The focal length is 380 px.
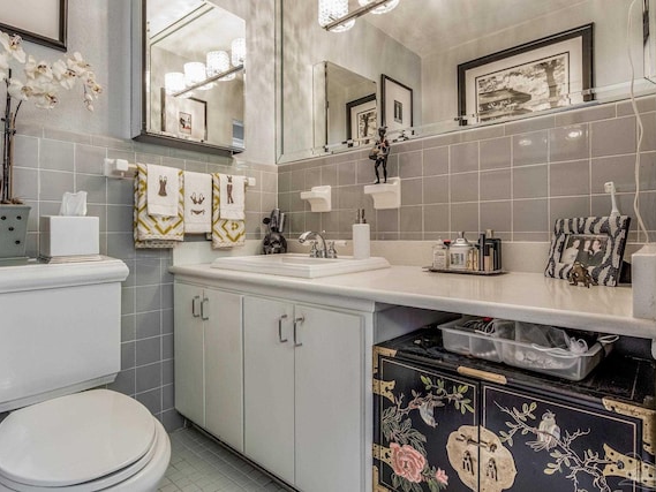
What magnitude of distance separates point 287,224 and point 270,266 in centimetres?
79

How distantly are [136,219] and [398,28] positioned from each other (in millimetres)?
1512

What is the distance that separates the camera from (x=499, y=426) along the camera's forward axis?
90 cm

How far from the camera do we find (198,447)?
1.73 meters

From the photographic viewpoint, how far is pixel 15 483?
2.76 feet

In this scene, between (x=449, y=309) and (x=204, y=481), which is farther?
(x=204, y=481)

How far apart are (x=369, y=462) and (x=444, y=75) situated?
1.51 m

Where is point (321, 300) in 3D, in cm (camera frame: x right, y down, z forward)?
(-2, 17, 120)

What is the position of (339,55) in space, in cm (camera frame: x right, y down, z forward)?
(6, -104, 210)

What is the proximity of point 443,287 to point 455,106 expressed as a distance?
87cm

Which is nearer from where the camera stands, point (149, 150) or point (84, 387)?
point (84, 387)

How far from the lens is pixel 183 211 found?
1775mm

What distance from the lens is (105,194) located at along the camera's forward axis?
1.61 metres

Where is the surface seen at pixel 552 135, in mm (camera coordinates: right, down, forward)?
(770, -380, 1349)

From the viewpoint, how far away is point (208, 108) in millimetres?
1886

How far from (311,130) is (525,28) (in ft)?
3.62

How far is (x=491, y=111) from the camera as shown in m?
1.51

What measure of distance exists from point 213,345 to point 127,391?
504mm

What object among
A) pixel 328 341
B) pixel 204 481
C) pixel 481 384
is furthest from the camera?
pixel 204 481

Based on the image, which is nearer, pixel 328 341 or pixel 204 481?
pixel 328 341

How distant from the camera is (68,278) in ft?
4.13

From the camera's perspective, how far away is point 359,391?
1.12m

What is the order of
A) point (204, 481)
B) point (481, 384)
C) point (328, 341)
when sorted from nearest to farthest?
point (481, 384), point (328, 341), point (204, 481)
